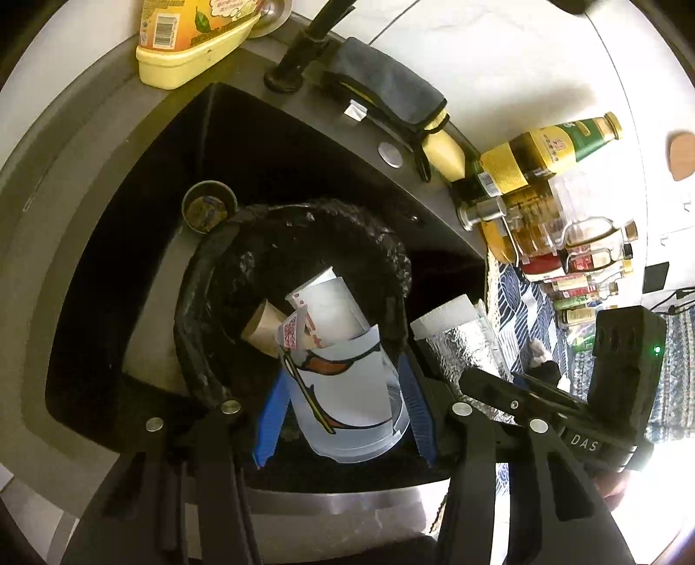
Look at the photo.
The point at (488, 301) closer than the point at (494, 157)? no
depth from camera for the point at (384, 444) 9.7 cm
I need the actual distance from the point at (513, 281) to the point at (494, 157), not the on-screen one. 22.0 cm
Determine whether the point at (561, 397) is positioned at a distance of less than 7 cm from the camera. no
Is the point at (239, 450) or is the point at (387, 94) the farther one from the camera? the point at (387, 94)
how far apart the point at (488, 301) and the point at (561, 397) 19.1 cm
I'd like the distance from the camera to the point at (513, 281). 40.0 cm
